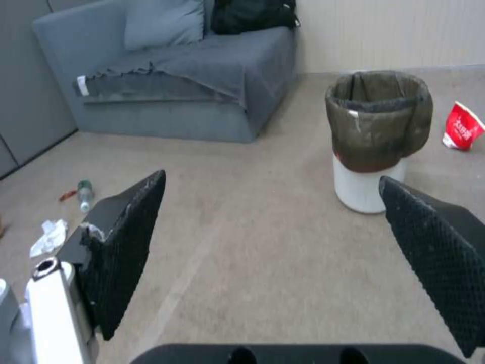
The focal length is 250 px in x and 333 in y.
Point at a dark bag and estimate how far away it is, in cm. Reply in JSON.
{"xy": [235, 16], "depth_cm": 141.0}
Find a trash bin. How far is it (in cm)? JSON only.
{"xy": [379, 111], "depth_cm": 58.4}
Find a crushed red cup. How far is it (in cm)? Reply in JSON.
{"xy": [465, 127], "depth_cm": 83.7}
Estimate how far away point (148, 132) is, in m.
1.45
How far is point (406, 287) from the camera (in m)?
0.56
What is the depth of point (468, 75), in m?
1.23
